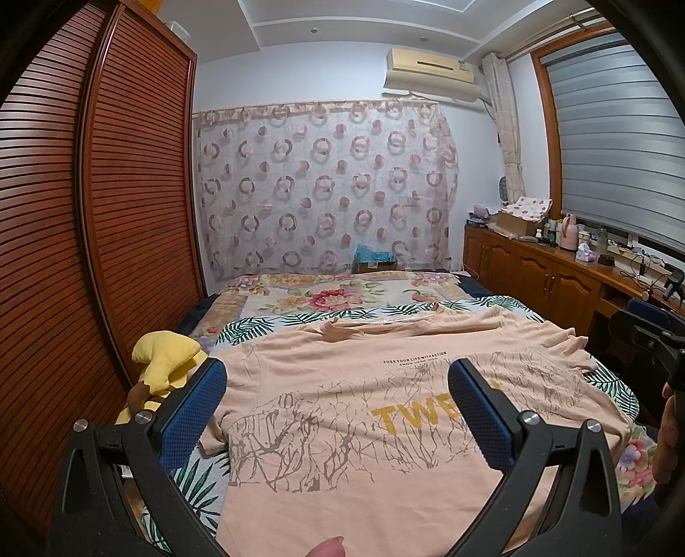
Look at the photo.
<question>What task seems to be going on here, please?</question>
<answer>Someone seems to be using grippers to fold or lay out a garment on the bed.</answer>
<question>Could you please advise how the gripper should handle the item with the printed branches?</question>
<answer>Grip the edges gently and avoid stretching it.</answer>
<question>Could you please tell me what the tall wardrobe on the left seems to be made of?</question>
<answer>The tall wardrobe seems to be made of reddish-brown wood.</answer>
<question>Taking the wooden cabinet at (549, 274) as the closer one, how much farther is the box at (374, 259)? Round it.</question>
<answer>0.9 metres.</answer>
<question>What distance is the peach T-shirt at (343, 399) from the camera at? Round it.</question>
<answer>0.3 metres.</answer>
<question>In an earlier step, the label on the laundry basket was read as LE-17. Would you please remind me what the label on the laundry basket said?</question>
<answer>The label on the laundry basket said LE-17.</answer>
